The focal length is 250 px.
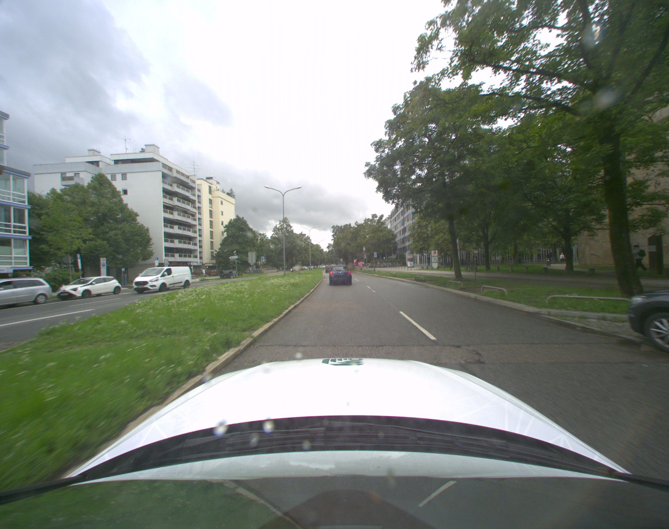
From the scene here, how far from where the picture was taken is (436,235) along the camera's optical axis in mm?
47844

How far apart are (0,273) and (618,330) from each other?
122 feet

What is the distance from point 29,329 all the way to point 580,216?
83.4ft

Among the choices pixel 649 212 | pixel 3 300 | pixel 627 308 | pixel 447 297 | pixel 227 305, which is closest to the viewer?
pixel 627 308

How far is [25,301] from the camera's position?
46.4ft

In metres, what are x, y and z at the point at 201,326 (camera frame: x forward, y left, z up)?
(5.54, 3.06, -1.38)

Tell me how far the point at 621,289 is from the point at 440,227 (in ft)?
129

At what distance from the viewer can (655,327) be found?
4235 mm

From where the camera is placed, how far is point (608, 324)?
18.6ft

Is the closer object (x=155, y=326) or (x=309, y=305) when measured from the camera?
(x=155, y=326)

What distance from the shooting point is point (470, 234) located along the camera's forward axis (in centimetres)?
2444

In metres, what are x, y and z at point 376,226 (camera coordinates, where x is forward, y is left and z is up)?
(38.79, -5.75, 5.51)

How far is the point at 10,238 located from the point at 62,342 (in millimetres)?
28240

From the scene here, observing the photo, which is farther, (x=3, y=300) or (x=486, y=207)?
(x=486, y=207)

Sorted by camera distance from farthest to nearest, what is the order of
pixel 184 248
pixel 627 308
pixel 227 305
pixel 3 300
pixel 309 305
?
pixel 184 248 > pixel 3 300 > pixel 309 305 > pixel 227 305 > pixel 627 308

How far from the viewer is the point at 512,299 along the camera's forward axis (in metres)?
8.66

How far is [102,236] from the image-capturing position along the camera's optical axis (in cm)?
3728

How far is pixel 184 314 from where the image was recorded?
6.68 m

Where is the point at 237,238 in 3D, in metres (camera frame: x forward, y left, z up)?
(65.41, 26.51, 6.24)

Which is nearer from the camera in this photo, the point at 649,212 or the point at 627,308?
the point at 627,308

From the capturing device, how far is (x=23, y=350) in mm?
4655

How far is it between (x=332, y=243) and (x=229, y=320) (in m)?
65.6

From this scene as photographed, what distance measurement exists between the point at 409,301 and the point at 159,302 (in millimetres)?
10035
